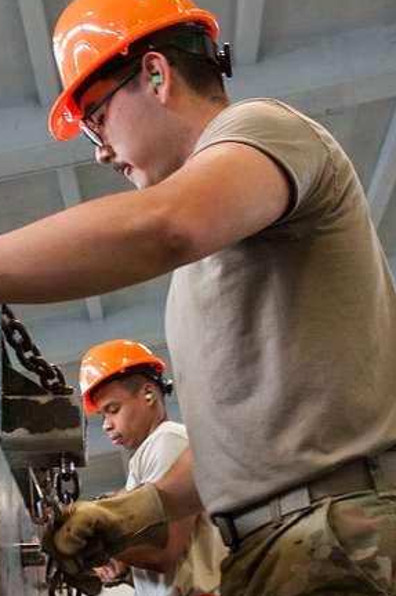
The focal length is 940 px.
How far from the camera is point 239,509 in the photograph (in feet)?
4.65

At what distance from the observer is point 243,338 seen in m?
1.45

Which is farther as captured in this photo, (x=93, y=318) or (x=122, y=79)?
(x=93, y=318)

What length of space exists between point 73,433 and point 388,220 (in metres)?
5.71

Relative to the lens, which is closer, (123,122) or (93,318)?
(123,122)

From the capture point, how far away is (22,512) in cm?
226

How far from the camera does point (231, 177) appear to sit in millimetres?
1200

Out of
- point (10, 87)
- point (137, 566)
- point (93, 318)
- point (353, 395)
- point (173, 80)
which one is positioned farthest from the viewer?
point (93, 318)

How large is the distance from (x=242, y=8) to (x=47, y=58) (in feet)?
3.41

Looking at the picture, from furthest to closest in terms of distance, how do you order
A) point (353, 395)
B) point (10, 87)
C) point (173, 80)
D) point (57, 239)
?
point (10, 87) → point (173, 80) → point (353, 395) → point (57, 239)

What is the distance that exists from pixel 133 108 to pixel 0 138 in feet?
12.2

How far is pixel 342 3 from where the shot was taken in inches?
213

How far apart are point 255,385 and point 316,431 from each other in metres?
0.12

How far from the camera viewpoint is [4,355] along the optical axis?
2265 millimetres

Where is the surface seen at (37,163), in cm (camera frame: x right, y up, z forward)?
(-91, 76, 535)

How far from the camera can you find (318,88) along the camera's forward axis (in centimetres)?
545

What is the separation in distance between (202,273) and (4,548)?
76cm

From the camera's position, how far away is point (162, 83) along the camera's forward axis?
67.5 inches

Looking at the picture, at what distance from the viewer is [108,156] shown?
70.8 inches

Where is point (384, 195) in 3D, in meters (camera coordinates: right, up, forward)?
(1.28, 0.70, 6.81)

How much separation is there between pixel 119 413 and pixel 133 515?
5.39 ft

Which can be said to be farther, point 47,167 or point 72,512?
point 47,167

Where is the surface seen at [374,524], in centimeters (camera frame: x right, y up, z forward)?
(23, -30, 125)
